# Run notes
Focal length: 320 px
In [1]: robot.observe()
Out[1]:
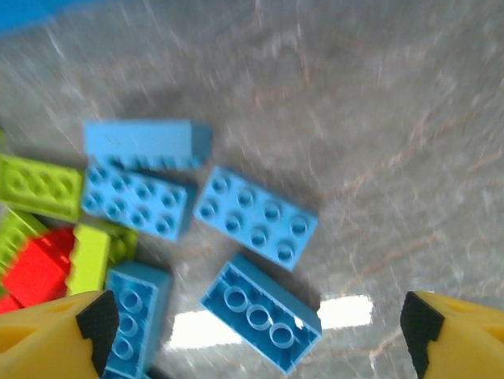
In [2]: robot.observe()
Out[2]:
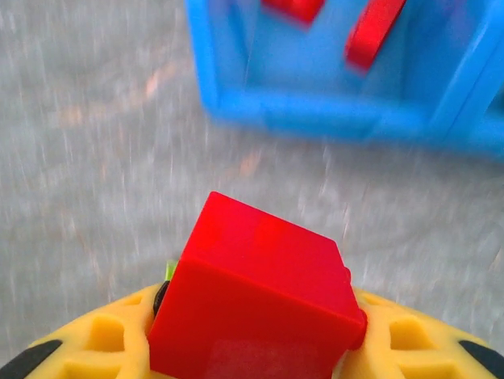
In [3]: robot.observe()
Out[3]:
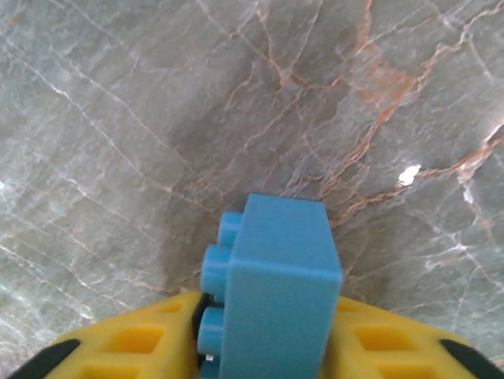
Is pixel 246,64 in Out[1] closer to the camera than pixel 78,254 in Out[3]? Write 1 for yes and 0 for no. 0
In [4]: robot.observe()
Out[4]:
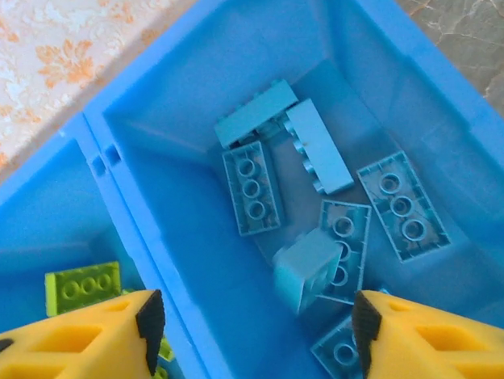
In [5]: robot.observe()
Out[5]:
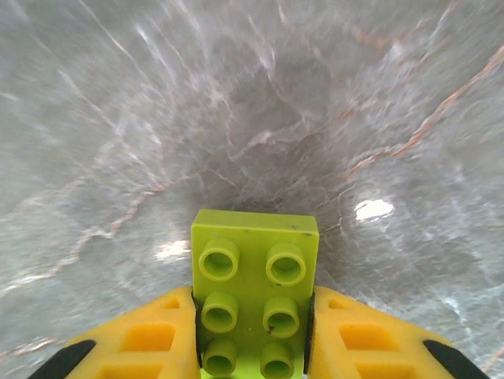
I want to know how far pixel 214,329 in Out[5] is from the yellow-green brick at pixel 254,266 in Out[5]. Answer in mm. 19 millimetres
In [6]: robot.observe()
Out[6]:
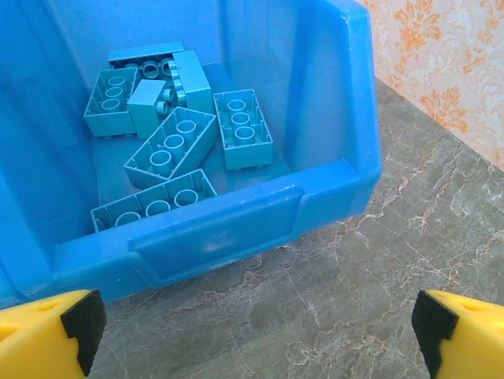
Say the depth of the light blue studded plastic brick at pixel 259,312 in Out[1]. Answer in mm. 185 millimetres
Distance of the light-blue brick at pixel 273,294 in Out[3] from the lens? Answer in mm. 56 millimetres
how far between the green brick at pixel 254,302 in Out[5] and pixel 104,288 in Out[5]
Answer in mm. 62 millimetres
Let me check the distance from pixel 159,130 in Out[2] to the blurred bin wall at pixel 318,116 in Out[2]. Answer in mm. 140 millimetres
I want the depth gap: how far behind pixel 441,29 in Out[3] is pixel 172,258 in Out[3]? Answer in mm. 27 millimetres
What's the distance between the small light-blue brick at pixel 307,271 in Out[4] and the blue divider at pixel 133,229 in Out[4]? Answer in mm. 101 millimetres
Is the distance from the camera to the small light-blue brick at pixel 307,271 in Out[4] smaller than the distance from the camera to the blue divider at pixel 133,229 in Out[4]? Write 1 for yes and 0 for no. 0
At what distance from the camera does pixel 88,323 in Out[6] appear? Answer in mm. 87 millimetres
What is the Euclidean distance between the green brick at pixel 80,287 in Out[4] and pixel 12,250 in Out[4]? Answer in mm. 57 millimetres
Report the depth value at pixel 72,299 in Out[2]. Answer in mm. 253 millimetres
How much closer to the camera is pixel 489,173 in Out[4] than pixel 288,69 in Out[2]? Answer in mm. 137 millimetres
